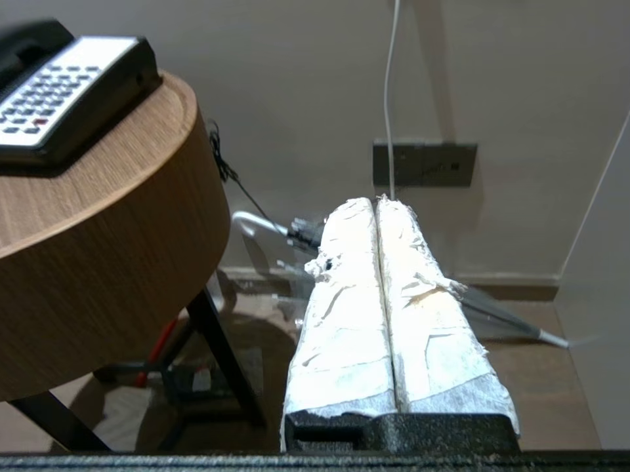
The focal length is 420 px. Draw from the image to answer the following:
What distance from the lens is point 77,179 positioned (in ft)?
1.27

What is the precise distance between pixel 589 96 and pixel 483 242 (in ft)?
1.09

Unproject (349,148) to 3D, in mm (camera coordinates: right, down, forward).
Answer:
(61, -152, 735)

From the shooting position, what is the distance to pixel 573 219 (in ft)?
2.56

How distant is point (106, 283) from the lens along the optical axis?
0.37 m

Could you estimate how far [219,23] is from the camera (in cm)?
61.4

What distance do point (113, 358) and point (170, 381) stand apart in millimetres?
501

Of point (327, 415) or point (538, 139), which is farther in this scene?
point (538, 139)

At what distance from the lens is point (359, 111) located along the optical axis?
682 millimetres

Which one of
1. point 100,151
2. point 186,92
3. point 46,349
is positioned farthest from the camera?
point 186,92

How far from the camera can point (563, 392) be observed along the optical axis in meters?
0.78

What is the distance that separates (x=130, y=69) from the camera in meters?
0.47

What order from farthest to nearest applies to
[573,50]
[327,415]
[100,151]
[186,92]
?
[573,50] > [186,92] > [100,151] > [327,415]

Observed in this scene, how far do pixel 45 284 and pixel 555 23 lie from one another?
662 millimetres

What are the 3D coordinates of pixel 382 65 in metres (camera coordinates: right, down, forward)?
(0.101, -0.253, 0.625)

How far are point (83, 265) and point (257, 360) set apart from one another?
61.9 cm

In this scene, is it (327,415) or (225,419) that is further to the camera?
(225,419)

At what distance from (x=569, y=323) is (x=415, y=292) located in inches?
36.15

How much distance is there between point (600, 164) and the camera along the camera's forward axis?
68.9 cm

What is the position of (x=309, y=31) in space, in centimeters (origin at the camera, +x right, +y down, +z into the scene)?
(-0.7, -29.2, 60.4)

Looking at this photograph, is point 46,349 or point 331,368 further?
point 46,349

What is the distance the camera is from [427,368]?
7.4 cm

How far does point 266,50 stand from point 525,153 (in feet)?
1.49
